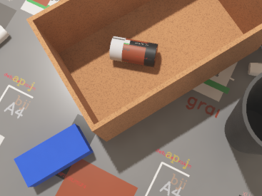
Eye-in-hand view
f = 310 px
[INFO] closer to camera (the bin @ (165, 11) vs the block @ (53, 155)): the block
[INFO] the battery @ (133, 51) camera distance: 0.337 m
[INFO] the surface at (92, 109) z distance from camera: 0.351 m
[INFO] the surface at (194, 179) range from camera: 0.327 m
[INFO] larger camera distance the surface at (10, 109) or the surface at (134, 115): the surface at (10, 109)
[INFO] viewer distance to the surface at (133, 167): 0.335 m
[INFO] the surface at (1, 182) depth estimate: 0.342 m
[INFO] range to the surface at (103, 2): 0.329 m
